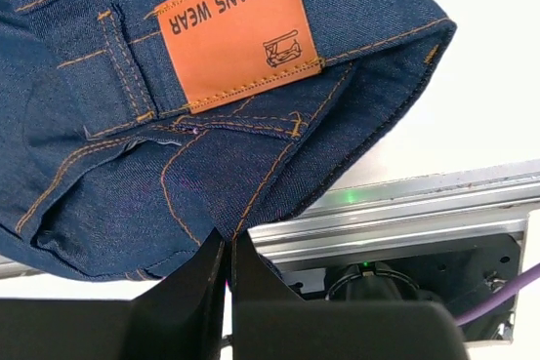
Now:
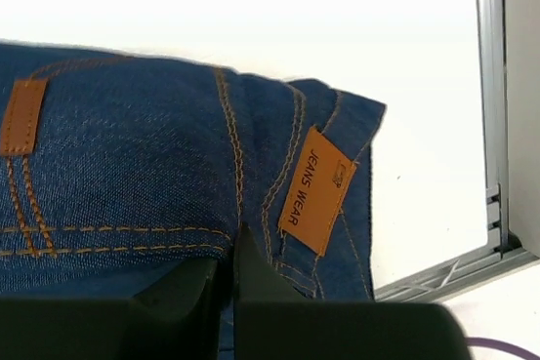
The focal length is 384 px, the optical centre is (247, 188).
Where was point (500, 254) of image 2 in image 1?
out of view
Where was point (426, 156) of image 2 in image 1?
out of view
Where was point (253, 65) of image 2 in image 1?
out of view
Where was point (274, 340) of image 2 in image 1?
on the gripper
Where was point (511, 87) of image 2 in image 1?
out of view
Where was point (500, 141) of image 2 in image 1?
out of view
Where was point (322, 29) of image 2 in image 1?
out of view
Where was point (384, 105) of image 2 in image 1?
out of view
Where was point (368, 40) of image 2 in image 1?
out of view
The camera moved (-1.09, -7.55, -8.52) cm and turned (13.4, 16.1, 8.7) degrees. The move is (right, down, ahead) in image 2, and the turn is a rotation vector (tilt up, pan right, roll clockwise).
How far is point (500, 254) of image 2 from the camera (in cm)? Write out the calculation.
In image 1: out of view, so can't triangulate
Depth by eye ≈ 39.2 cm
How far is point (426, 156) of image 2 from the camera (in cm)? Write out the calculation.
In image 1: out of view, so can't triangulate
Depth by eye ≈ 31.6 cm
